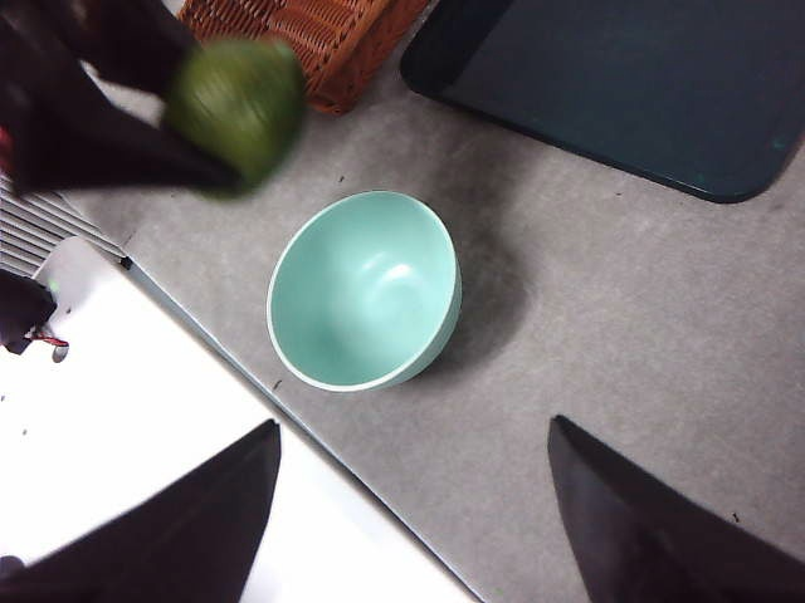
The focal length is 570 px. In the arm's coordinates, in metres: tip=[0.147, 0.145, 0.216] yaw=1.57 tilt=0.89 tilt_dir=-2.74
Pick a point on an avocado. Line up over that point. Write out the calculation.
Avocado: at (237, 103)
Where the gripper would land: (581, 508)
Offset right in the image ≈ -0.065 m
Offset up in the image ≈ 0.116 m
Image right, in the arm's axes = (cos(yaw), sin(yaw)) = (cos(1.57), sin(1.57)) = (0.001, 1.000)
Image up, in the arm's axes = (-sin(yaw), cos(yaw)) = (-1.000, 0.001)
Move = offset right × image right + offset up × image up = -0.065 × (0.001, 1.000) + 0.116 × (-1.000, 0.001) = (-0.116, -0.065) m
Goal = tip + move = (0.147, 0.145) + (-0.116, -0.065) = (0.031, 0.080) m
Length of the move = √((-0.116)² + (-0.065)²) = 0.133 m
Lined up already (within 0.02 m)? 0.133 ≥ 0.02, so no
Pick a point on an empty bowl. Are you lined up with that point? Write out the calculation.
Empty bowl: at (366, 289)
Where the gripper would land: (581, 508)
Offset right in the image ≈ -0.121 m
Offset up in the image ≈ 0.139 m
Image right, in the arm's axes = (cos(yaw), sin(yaw)) = (cos(1.57), sin(1.57)) = (0.001, 1.000)
Image up, in the arm's axes = (-sin(yaw), cos(yaw)) = (-1.000, 0.001)
Move = offset right × image right + offset up × image up = -0.121 × (0.001, 1.000) + 0.139 × (-1.000, 0.001) = (-0.139, -0.121) m
Goal = tip + move = (0.147, 0.145) + (-0.139, -0.121) = (0.008, 0.024) m
Length of the move = √((-0.139)² + (-0.121)²) = 0.184 m
Lined up (within 0.02 m)? 0.184 ≥ 0.02, so no
